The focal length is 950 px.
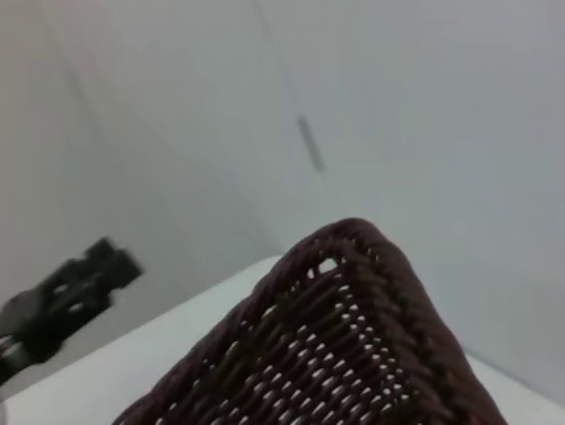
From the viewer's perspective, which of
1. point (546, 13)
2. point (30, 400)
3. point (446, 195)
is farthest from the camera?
point (30, 400)

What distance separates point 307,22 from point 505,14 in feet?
0.77

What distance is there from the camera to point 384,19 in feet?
1.92

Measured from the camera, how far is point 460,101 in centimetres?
54.5

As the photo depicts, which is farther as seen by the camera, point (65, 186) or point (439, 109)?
point (65, 186)

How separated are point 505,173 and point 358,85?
156 millimetres

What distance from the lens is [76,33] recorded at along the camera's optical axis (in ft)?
3.81

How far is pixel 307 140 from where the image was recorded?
0.78 metres

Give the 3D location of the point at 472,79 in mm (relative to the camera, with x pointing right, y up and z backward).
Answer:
(105, 74, -523)

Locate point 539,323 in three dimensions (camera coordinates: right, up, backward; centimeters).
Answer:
(15.8, -6.8, -57.8)

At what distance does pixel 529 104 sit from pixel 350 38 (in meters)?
0.18

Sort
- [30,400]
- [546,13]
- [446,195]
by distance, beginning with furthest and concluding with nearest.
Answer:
[30,400] > [446,195] > [546,13]

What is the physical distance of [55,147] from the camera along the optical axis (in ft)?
3.84

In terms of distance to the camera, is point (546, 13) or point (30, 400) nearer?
point (546, 13)

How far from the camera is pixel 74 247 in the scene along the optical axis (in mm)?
1208

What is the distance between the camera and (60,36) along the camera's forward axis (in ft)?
3.77

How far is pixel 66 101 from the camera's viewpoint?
3.829 feet

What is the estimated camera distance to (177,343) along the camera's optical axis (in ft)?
3.08

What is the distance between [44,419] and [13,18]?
474 millimetres

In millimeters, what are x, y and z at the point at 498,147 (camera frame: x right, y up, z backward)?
(121, 37, -529)

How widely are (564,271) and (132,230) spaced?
80.2 centimetres

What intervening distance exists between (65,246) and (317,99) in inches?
22.45
